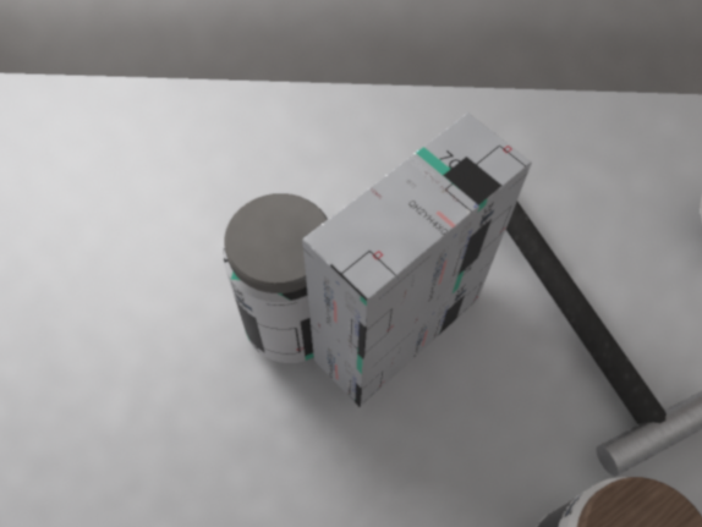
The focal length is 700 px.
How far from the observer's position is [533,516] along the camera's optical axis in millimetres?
551

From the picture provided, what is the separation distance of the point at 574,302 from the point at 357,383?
0.703 ft

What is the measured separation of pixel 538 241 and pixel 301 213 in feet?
0.82

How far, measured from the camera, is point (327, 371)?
599mm

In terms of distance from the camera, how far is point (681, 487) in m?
0.56

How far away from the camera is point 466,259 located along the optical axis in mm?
509

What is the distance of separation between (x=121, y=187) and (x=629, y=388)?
0.51 m

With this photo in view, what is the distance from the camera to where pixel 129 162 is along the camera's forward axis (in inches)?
28.08

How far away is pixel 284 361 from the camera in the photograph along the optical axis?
23.66 inches

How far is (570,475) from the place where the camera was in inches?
22.31

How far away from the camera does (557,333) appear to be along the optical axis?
0.63m

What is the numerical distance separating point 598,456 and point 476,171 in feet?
0.91

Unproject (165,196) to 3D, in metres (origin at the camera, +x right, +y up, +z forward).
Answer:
(-0.184, 0.067, 0.694)

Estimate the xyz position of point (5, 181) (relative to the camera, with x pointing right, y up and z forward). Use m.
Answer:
(-0.344, 0.082, 0.700)

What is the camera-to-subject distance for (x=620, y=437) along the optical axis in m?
0.56

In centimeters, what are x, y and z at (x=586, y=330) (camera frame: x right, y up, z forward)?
(20.6, -5.9, 60.5)
